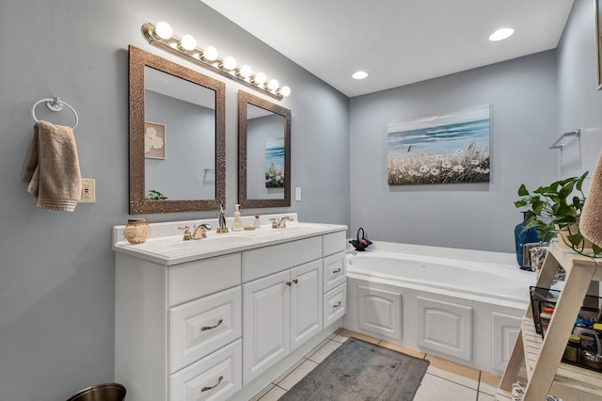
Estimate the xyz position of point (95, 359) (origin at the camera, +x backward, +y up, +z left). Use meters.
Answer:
(-1.37, -0.76, 0.99)

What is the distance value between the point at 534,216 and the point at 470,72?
2.23 metres

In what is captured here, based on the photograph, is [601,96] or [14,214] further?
[601,96]

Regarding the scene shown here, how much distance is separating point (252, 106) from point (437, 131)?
1.92 m

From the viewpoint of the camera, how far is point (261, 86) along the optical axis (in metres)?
2.23

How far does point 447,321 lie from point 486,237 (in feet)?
3.73

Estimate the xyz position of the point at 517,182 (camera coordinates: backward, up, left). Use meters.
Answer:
(-2.59, 0.17, -1.97)

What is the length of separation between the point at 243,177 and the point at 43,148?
1.14m

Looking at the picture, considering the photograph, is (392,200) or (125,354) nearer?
(125,354)

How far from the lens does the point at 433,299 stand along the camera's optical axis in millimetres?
2062

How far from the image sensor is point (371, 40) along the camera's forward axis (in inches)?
89.0

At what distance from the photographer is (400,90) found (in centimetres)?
317

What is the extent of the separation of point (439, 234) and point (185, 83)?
8.82 ft

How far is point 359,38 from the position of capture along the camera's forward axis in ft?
7.32

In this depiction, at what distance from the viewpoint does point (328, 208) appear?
3.12 m

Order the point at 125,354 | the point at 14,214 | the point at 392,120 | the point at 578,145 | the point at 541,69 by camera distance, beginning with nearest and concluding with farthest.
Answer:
1. the point at 14,214
2. the point at 125,354
3. the point at 578,145
4. the point at 541,69
5. the point at 392,120

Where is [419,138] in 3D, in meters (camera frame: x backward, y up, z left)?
(-3.01, 0.65, -1.26)

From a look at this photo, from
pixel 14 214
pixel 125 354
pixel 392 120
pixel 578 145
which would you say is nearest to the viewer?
pixel 14 214

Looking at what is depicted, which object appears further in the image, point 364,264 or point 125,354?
point 364,264

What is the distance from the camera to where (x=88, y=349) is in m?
1.34

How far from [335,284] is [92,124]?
6.04ft

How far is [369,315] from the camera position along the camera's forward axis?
2344 mm

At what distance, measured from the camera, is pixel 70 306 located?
1.29m
